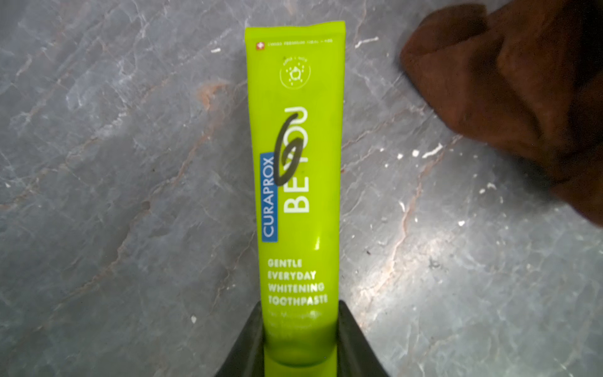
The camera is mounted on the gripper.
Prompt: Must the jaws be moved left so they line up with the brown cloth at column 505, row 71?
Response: no

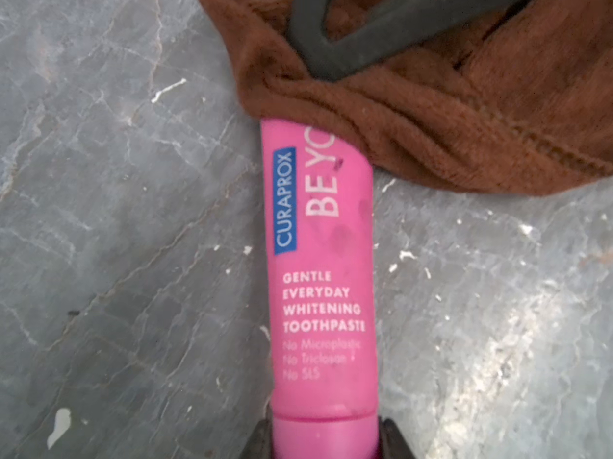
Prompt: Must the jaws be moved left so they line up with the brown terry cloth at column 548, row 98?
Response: no

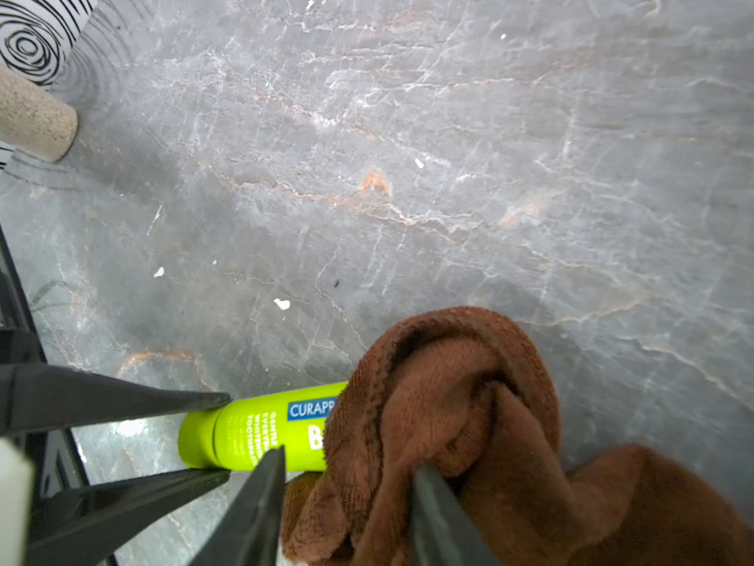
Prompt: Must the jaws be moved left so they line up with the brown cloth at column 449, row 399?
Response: no

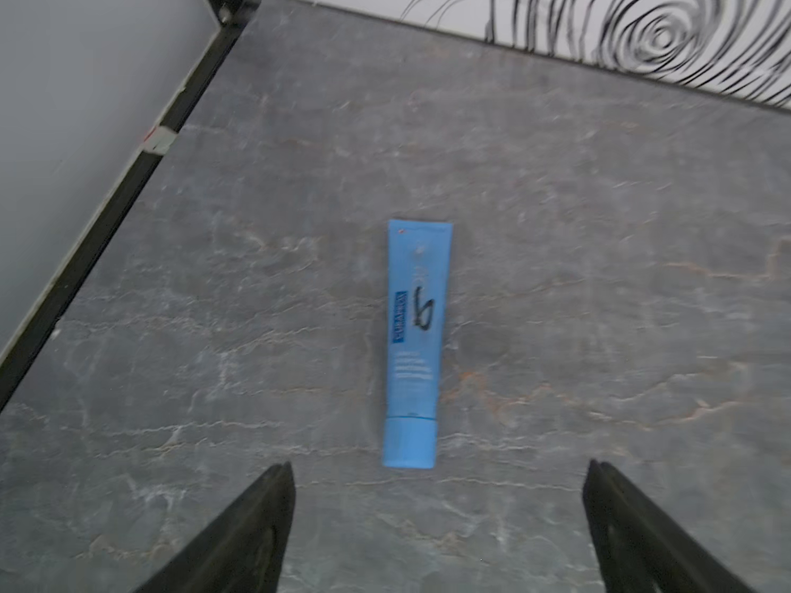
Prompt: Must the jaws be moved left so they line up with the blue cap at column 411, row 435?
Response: yes

